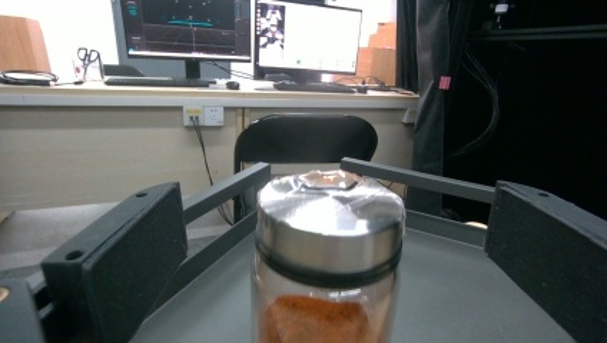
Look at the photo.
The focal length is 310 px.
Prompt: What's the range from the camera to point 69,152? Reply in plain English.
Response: Maybe 127 cm.

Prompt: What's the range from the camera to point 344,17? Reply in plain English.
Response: Maybe 174 cm.

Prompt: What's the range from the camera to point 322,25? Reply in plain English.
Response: Maybe 172 cm.

